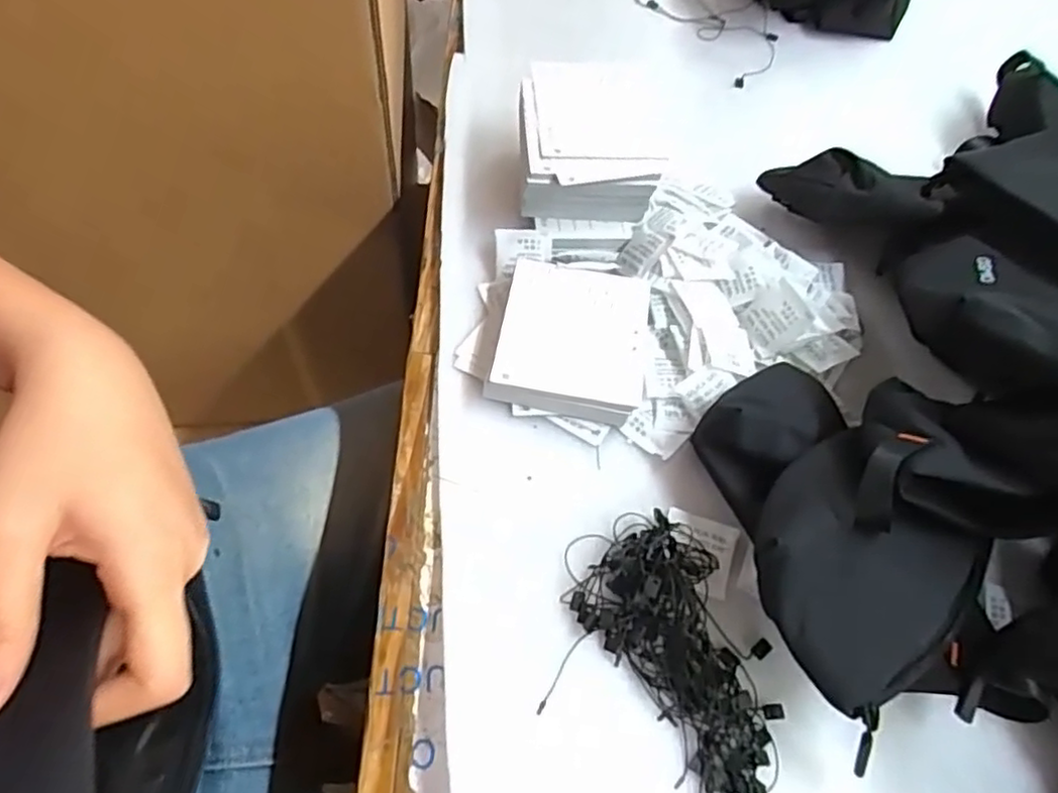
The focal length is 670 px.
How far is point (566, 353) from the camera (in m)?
0.417
